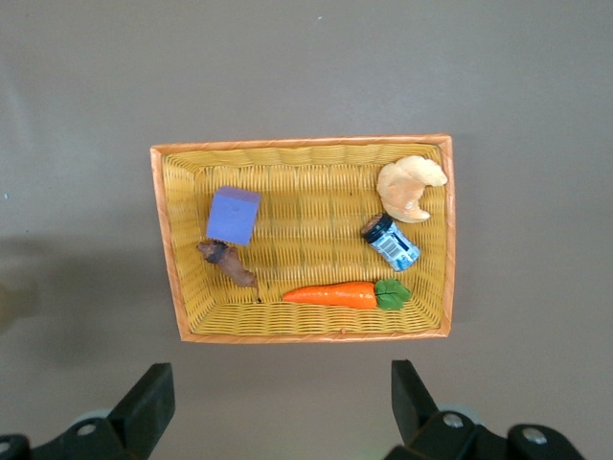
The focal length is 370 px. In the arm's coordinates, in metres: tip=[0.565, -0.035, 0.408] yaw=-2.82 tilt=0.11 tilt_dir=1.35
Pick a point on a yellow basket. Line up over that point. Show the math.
Yellow basket: pixel (313, 182)
Spot straight below the gripper: (313, 215)
Gap right in the image: about 0.001 m
Gap up in the image: about 0.049 m
Image right, in the arm's axes = (cos(yaw), sin(yaw)) = (cos(-2.82), sin(-2.82)) = (-0.949, -0.316)
Image up, in the arm's axes = (-sin(yaw), cos(yaw)) = (0.316, -0.949)
Move = gap right * image right + gap up * image up = 0.001 * (-0.949, -0.316) + 0.049 * (0.316, -0.949) = (0.015, -0.047) m
New position = tip + move = (0.565, -0.035) + (0.015, -0.047) = (0.580, -0.082) m
Length of the move = sqrt(0.015^2 + (-0.047)^2) = 0.049 m
Lined up before moving (within 0.02 m)? 0.049 >= 0.02, so no
